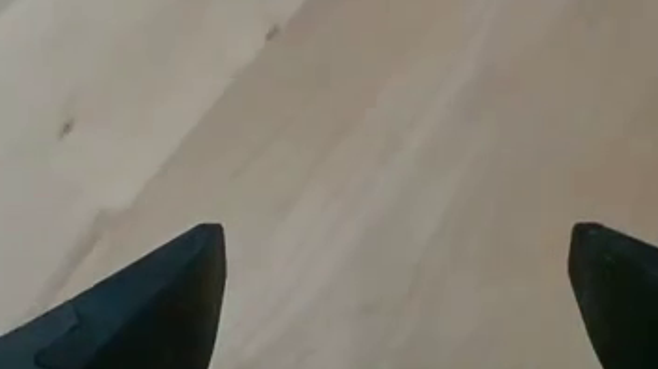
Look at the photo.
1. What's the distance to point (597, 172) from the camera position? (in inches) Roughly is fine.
Approx. 9 in
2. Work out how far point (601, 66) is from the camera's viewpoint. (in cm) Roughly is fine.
Approx. 25 cm
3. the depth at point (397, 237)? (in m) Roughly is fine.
Approx. 0.21 m
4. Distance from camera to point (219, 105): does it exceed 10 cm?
Yes
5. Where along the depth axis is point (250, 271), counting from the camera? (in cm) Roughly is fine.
Approx. 20 cm
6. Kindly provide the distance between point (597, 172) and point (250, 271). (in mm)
Approx. 137 mm
